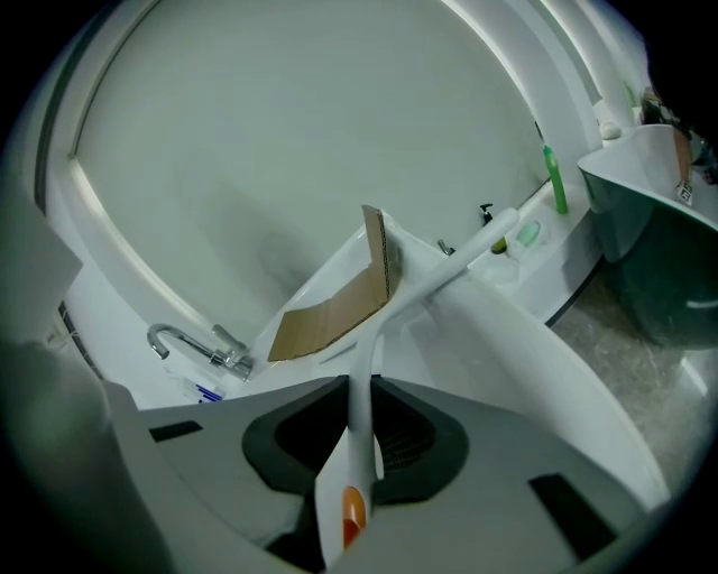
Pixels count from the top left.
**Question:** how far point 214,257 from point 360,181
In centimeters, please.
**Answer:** 52.8 cm

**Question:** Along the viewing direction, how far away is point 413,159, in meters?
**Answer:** 0.404 m

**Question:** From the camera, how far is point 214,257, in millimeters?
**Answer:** 465 mm

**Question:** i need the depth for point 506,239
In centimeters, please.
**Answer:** 48.0 cm

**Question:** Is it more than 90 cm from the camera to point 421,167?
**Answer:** nope

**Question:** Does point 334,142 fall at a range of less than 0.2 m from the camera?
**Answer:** nope

